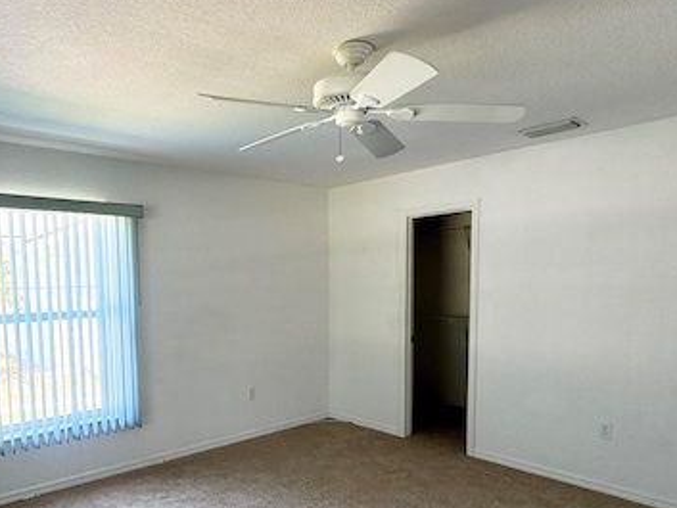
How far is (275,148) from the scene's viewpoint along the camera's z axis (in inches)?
146

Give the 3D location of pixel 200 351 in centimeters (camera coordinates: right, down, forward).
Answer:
(-119, 84, 418)

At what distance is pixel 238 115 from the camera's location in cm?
294

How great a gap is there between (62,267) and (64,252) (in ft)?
0.34

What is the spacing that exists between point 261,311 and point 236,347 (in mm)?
430

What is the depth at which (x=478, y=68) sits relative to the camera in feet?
8.37

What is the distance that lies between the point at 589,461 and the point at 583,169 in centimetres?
198

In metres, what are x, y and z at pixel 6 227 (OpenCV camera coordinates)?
(-2.11, -0.17, 3.03)

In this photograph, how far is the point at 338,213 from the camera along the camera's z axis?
5.37m

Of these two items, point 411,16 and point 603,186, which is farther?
point 603,186

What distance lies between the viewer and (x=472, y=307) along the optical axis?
4.38 m

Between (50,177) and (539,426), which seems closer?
(50,177)

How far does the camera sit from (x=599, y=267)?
3802mm

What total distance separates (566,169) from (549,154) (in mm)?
168

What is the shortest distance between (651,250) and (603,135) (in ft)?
2.67

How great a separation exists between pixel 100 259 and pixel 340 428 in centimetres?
278

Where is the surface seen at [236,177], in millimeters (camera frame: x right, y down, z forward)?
(-935, -648, 4602)

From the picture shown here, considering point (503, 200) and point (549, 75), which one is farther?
point (503, 200)

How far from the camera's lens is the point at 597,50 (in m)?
2.48

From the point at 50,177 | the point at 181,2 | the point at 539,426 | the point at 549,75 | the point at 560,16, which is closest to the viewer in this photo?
the point at 181,2

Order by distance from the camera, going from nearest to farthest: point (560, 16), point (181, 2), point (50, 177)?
point (181, 2) < point (560, 16) < point (50, 177)

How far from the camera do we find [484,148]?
410cm

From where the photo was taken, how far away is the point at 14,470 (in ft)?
9.84
